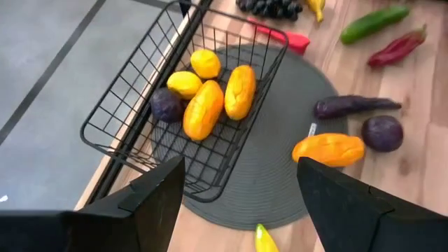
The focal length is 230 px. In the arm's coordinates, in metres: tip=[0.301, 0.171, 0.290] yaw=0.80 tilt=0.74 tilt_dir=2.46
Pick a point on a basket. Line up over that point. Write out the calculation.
Basket: at (183, 105)
Where the gripper would land: (247, 205)
Gap right in the picture ~ -0.111 m
Gap up in the picture ~ 0.174 m
Picture right, in the arm's axes = (cos(yaw), sin(yaw)) = (cos(0.80), sin(0.80)) = (0.697, 0.717)
Picture up, in the arm's axes = (-sin(yaw), cos(yaw)) = (-0.717, 0.697)
Move = gap right * picture right + gap up * picture up = -0.111 * (0.697, 0.717) + 0.174 * (-0.717, 0.697) = (-0.202, 0.042) m
New position = tip + move = (0.301, 0.171) + (-0.202, 0.042) = (0.099, 0.213) m
Distance to move = sqrt((-0.202)**2 + 0.042**2) = 0.206 m
Lined up before moving (within 0.02 m)? 0.206 >= 0.02, so no
